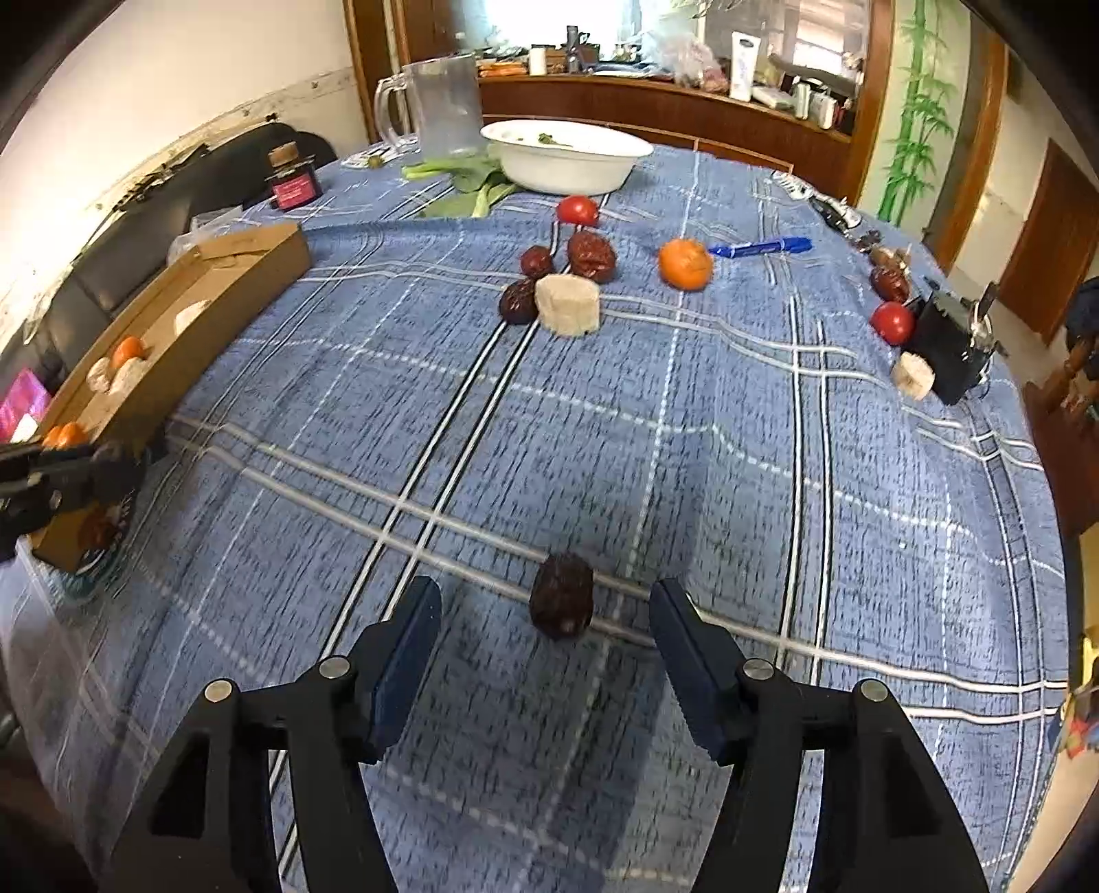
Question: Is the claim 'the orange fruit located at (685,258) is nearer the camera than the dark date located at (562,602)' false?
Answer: yes

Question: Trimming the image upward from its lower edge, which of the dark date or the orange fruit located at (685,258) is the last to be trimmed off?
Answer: the orange fruit

